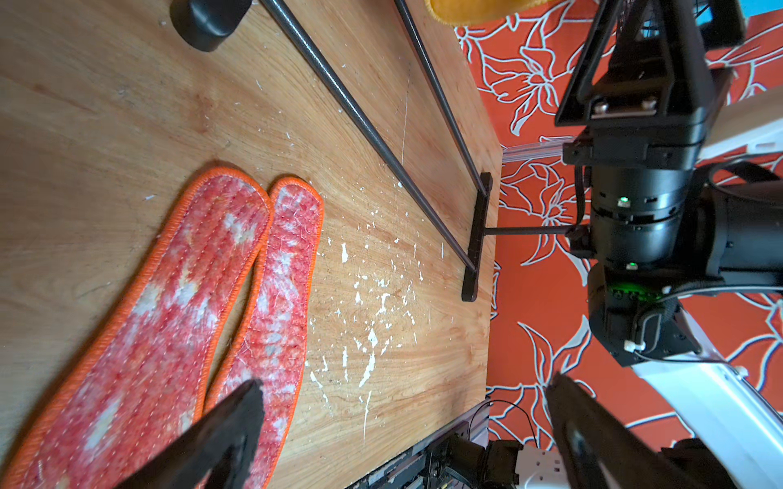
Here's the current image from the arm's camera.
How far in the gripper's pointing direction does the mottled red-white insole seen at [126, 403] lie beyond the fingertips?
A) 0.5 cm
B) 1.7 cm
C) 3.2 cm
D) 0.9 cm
C
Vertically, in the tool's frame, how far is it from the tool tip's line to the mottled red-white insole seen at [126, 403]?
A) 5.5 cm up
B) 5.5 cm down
B
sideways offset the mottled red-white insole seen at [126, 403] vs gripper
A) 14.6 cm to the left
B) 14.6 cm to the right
A
